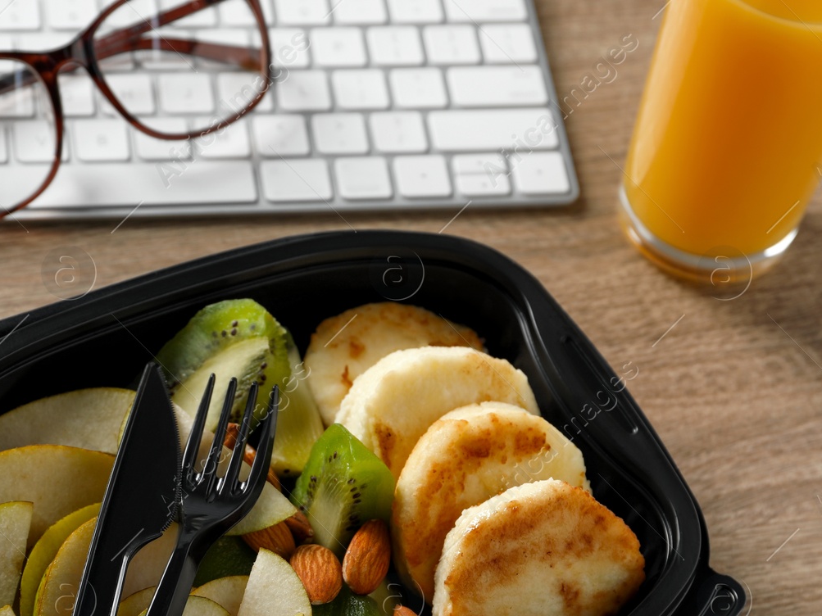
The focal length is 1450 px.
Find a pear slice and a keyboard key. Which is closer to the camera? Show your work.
Pear slice: pixel (53, 425), depth ≈ 38.3 cm
Keyboard key: pixel (149, 186), depth ≈ 47.1 cm
Compare the depths: 38.3 < 47.1
Closer to the camera: pear slice
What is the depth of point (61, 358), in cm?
38.0
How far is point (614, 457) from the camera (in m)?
0.379
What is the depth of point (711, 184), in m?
0.439
